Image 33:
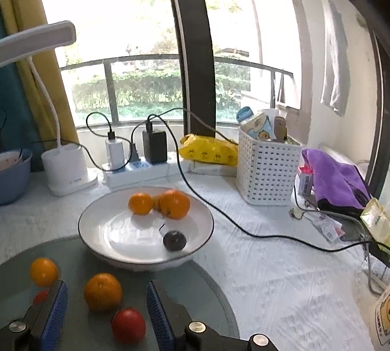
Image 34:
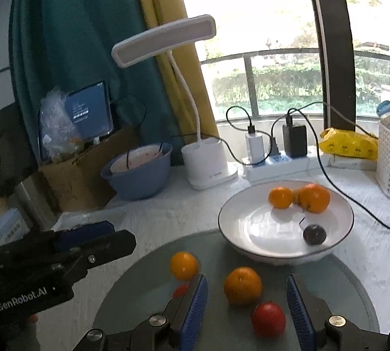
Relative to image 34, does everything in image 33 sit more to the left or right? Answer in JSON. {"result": "left"}
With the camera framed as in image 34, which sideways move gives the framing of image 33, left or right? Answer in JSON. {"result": "right"}
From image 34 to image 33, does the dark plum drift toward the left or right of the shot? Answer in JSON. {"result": "left"}
